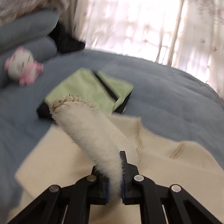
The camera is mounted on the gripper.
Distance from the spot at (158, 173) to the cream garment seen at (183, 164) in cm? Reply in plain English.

The vector from the cream garment seen at (183, 164) to the spot at (158, 173) has a length of 9.5cm.

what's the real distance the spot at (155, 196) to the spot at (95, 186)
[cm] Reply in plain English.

The distance from the spot at (155, 196) to the spot at (95, 186) is 4.0cm.

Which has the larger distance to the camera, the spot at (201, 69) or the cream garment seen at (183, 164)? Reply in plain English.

Between the spot at (201, 69) and the cream garment seen at (183, 164), the more distant from the lens is the spot at (201, 69).

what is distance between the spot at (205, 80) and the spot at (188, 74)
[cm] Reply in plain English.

The segment joining the spot at (205, 80) and the spot at (188, 74) has a length of 28.5cm.

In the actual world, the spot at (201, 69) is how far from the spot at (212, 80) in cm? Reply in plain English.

The spot at (212, 80) lies at a distance from the spot at (201, 69) of about 17.3cm.

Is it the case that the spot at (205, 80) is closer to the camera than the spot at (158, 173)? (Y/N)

N

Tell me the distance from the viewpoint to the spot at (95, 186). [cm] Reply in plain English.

The z-distance from the camera to the spot at (95, 186) is 7.0cm.

